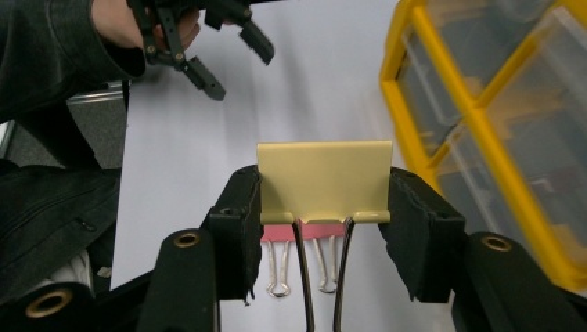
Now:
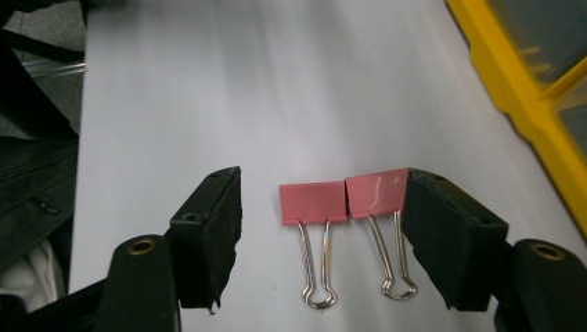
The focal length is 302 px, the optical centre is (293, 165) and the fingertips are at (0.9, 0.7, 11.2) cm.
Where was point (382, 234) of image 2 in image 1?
[323, 251]
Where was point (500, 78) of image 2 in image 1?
[408, 150]
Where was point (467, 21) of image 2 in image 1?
[392, 110]
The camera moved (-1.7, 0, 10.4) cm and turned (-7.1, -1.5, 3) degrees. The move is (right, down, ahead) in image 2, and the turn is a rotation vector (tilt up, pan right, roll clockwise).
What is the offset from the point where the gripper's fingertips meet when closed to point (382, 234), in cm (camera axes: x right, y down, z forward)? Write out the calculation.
Match in image 1: (323, 251)
Lens distortion: small
With the camera's turn undone = (323, 251) rotated by (7.1, 1.5, -3) degrees = (334, 210)
Shift in x = 334 - 382 = -48 px
Pixels from centre = 334 - 293 = 41 px
Depth = (focal length * move right - pixels from centre * move ahead) / shift = (302 * (-1.7) - 41 * 10.4) / (-48) = (-513.4 - 426.4) / (-48) = -939.8 / (-48) = 19.6 cm
Right of the camera = (x - centre x) * depth / focal length = (382 - 293) * 19.6 / 302 = 5.8 cm
Down from the camera = (y - centre y) * depth / focal length = (234 - 165) * 19.6 / 302 = 4.5 cm
From the fingertips = (right, down, depth) - fingertips = (5.8, 4.5, 19.6) - (0.9, 0.7, 11.2) = (4.9, 3.8, 8.4) cm
Between the fingers? no
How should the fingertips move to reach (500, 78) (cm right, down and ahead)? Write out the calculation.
Match in image 1: (408, 150)
Lens distortion: small
With the camera's turn undone = (408, 150) rotated by (7.1, 1.5, -3) degrees = (417, 105)
Shift in x = 417 - 500 = -83 px
Pixels from centre = 417 - 293 = 124 px
Depth = (focal length * move right - pixels from centre * move ahead) / shift = (302 * (-1.7) - 124 * 10.4) / (-83) = (-513.4 - 1289.6) / (-83) = -1803 / (-83) = 21.7 cm
Right of the camera ≈ 15.0 cm
Down from the camera ≈ -6.4 cm
From the fingertips = (right, down, depth) - fingertips = (15.0, -6.4, 21.7) - (0.9, 0.7, 11.2) = (14.1, -7.1, 10.5) cm
Between the fingers? no
